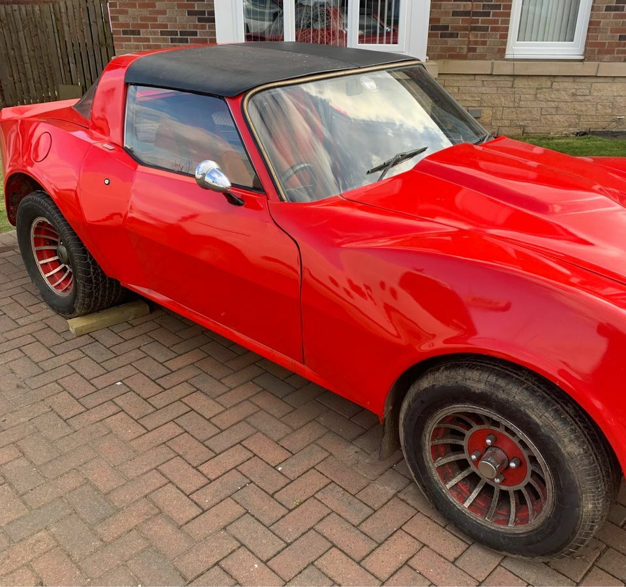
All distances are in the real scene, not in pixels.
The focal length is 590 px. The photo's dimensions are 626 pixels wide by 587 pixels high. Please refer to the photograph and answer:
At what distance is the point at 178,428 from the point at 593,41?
7857 millimetres

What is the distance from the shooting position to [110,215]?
10.8ft

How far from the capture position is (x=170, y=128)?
3.12m

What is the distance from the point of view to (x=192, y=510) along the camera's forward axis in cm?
250

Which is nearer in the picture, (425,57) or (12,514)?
(12,514)

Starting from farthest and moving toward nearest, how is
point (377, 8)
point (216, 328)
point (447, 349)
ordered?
point (377, 8), point (216, 328), point (447, 349)

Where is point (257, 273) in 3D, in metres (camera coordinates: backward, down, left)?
(-2.62, -0.09, 0.25)

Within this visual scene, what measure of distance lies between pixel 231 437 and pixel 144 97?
192 cm

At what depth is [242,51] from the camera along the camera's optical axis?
11.1ft

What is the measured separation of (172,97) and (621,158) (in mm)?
2556

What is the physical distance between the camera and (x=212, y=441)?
2912 mm

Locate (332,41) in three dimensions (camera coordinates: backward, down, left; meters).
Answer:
(-8.00, -3.42, -0.27)

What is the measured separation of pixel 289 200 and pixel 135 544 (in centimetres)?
155

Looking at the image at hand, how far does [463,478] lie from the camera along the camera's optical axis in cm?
238

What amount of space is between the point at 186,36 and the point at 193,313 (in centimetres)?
569

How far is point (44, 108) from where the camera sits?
4.19m

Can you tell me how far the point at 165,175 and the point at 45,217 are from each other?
126 cm

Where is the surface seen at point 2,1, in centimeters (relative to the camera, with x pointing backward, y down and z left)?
(-1348, -668, 712)

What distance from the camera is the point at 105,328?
3.94m

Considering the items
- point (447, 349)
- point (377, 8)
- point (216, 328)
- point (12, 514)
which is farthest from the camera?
point (377, 8)

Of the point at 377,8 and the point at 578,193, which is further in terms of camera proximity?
the point at 377,8

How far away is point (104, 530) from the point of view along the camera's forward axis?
2.41 metres

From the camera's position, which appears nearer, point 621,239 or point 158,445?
point 621,239
